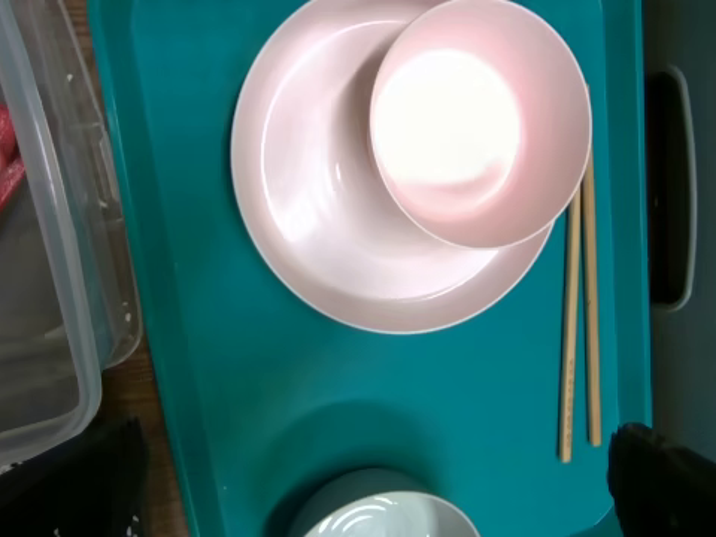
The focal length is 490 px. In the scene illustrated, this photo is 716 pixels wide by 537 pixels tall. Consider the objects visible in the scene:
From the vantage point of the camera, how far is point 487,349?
303 millimetres

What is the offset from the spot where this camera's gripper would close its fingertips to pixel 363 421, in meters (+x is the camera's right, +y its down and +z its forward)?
(0.000, 0.058, 0.195)

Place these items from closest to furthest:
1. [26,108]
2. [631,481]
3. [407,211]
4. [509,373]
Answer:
[631,481]
[26,108]
[407,211]
[509,373]

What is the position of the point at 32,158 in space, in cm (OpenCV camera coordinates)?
(-9.7, -3.3, 14.8)

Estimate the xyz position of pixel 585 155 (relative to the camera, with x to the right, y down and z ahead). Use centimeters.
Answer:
(11.7, -5.8, 24.3)

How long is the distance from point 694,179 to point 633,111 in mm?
56

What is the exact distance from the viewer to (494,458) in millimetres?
314

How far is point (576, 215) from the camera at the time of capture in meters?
0.30

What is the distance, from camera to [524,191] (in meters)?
0.27

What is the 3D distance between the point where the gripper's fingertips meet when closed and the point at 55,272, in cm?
11.8

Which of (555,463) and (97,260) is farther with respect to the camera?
(555,463)

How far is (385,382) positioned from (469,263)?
3.43 inches

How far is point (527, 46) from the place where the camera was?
0.804ft

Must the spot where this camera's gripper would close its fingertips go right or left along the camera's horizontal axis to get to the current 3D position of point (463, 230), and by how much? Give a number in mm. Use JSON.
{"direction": "right", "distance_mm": 55}

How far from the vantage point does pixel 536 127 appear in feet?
0.89

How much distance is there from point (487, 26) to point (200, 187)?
0.17 meters

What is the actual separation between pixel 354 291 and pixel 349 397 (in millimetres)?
65

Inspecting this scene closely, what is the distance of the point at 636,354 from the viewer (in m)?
0.32

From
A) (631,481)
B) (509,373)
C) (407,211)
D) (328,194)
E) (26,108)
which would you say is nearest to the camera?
(631,481)

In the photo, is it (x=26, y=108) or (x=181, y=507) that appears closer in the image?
(x=26, y=108)

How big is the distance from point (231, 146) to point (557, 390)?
0.25 meters

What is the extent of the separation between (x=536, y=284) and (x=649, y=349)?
3.70 inches

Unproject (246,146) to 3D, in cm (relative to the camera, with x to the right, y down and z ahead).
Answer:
(-5.6, -6.1, 24.8)

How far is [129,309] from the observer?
254mm

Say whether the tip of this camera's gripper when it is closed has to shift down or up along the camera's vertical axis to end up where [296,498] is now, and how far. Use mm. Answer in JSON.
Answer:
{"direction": "down", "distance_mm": 102}

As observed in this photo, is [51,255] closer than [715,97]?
Yes

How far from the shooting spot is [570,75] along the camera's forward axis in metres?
0.24
